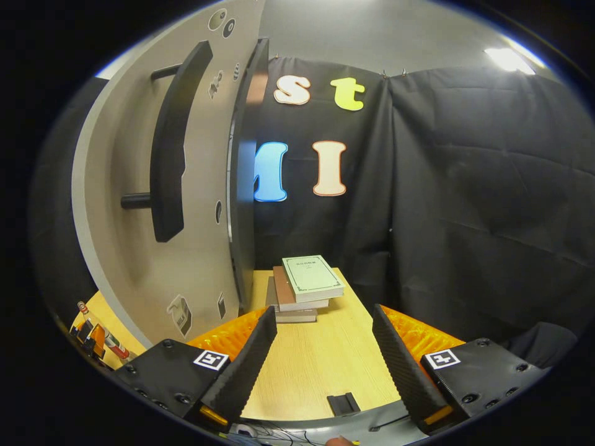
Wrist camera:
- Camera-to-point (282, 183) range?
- ~30.9 inches
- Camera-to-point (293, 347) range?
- ~16.8 inches
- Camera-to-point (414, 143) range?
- ~27.0 inches
